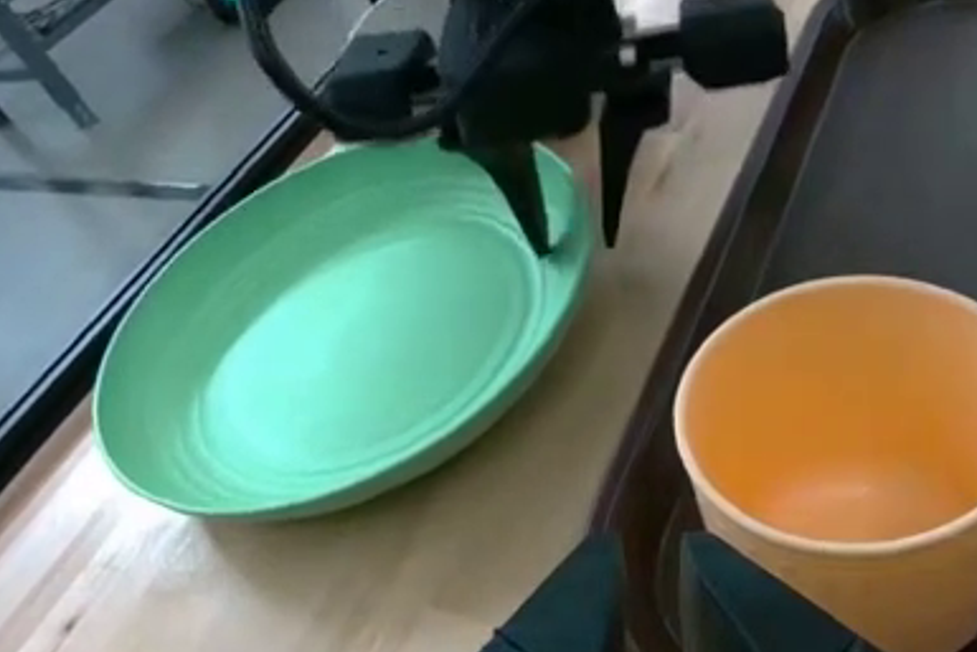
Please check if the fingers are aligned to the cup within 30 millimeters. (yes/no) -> No
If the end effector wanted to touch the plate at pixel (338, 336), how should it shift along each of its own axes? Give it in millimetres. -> Left 139 millimeters; down 43 millimeters; forward 320 millimeters
